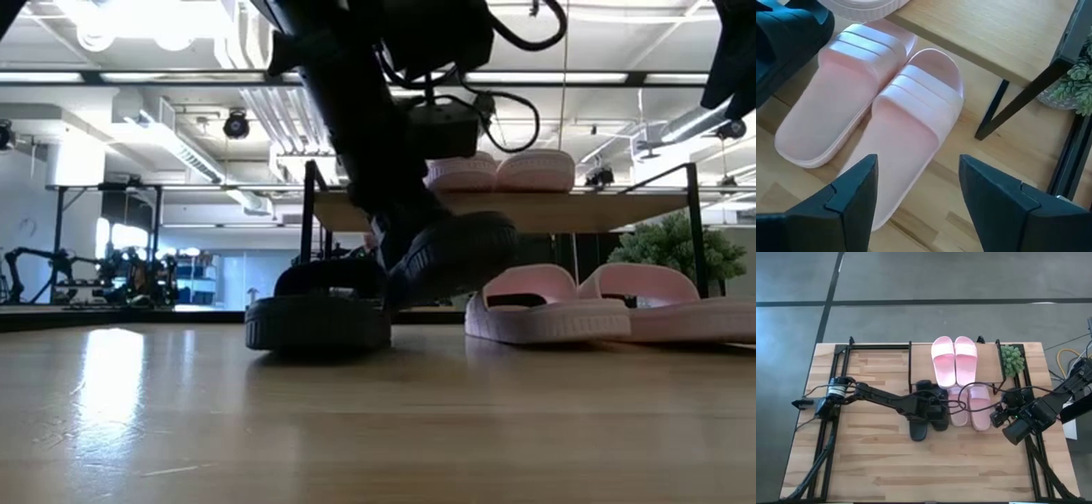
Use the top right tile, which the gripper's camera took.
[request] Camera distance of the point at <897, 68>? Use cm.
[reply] 30.3 centimetres from the camera.
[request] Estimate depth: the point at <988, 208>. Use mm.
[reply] 82 millimetres, roughly.
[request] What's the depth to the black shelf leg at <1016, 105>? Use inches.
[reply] Roughly 8.1 inches from the viewpoint.
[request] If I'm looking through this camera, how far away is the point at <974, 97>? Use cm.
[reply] 34.1 centimetres from the camera.
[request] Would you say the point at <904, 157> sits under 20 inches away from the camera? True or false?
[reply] true
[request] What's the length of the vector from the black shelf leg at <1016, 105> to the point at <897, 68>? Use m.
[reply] Looks like 0.162 metres.
